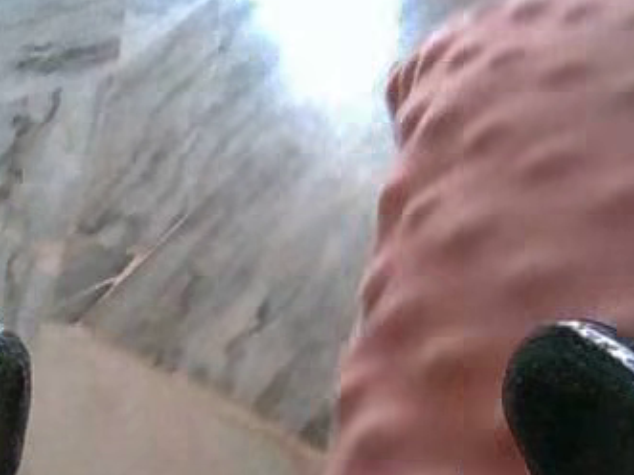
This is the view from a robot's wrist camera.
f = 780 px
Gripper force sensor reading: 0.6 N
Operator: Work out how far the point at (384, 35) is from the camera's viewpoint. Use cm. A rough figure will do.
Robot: 95 cm
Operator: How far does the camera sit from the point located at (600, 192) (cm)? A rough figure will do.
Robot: 15 cm
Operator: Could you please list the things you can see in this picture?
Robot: I can see a pink textured fabric item, a grey marbled surface with a bright glare, a plain tan area, and two dark gripper fingertips.
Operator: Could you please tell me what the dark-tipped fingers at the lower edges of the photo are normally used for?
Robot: They are normally used for grasping and holding objects.
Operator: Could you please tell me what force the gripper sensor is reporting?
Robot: The gripper force sensor is reporting 0.6 N.
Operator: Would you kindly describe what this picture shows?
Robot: This is a blurry close-up of a pink, bumpy fabric item beside a grey, streaked surface with a bright reflection, with dark gripper tips at the lower edges.
